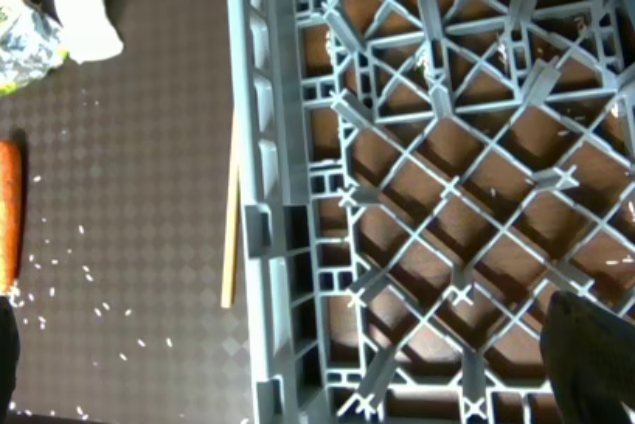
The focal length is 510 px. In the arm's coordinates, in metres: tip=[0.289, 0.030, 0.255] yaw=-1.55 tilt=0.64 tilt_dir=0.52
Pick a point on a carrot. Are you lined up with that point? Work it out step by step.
Carrot: at (2, 163)
Spot straight below the gripper: (419, 251)
Error right in the picture ≈ -0.355 m
Error up in the picture ≈ 0.068 m
Picture right, in the arm's axes = (cos(yaw), sin(yaw)) = (cos(-1.55), sin(-1.55)) = (0.021, -1.000)
Picture up, in the arm's axes = (-sin(yaw), cos(yaw)) = (1.000, 0.021)
Move = error right · picture right + error up · picture up = -0.355 · (0.021, -1.000) + 0.068 · (1.000, 0.021) = (0.061, 0.356) m
Goal = tip + move = (0.289, 0.030) + (0.061, 0.356) = (0.350, 0.386) m
Length of the move = √(0.061² + 0.356²) = 0.361 m
Lined up (within 0.02 m)? 0.361 ≥ 0.02, so no
